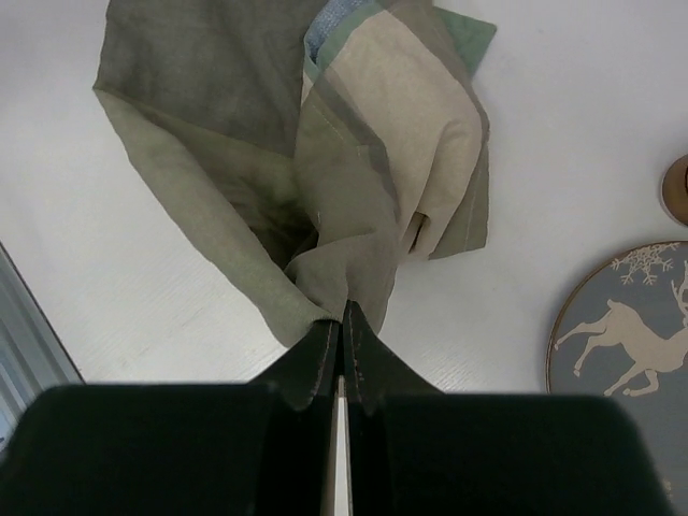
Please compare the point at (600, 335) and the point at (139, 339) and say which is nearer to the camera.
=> point at (600, 335)
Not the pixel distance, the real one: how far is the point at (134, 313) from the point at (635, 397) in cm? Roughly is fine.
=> 46
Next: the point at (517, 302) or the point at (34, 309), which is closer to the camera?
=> point at (517, 302)
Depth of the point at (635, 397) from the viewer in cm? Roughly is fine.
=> 34
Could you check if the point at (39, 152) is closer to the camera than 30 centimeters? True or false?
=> false
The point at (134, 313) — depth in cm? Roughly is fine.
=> 42
